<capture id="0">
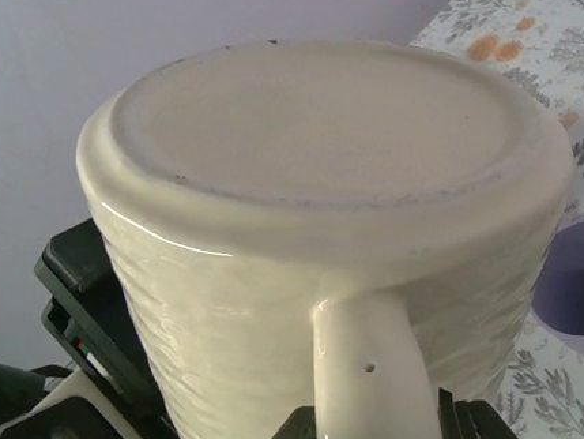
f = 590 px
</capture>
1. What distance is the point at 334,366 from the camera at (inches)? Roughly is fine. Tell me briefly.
Roughly 3 in.
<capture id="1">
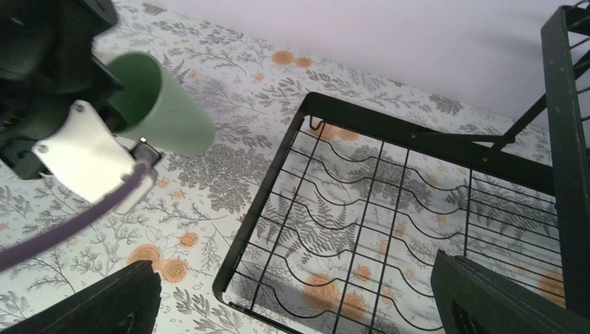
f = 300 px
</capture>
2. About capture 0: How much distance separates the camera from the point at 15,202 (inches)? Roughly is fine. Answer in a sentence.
I'd say 31 in.
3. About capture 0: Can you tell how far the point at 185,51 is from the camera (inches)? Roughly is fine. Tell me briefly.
Roughly 29 in from the viewpoint.
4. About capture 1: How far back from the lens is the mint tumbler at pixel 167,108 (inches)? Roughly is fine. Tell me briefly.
Somewhere near 11 in.
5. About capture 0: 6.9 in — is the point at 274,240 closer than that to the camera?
yes
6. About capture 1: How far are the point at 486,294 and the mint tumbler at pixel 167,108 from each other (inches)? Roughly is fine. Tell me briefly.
Looks like 11 in.
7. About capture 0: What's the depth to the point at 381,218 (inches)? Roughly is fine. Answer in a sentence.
It's about 4 in away.
